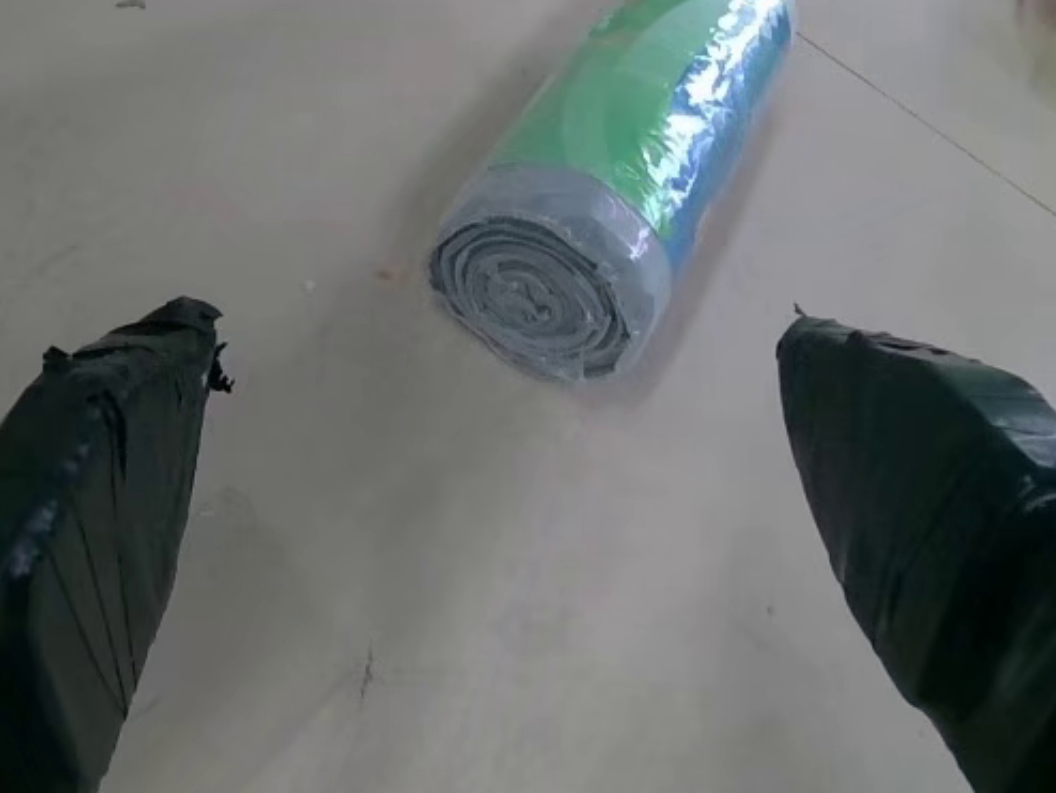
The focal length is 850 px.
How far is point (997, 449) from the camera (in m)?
0.07
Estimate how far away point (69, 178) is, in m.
0.20
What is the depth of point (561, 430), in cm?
19.5
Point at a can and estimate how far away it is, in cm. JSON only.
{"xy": [620, 152], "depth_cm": 19.0}
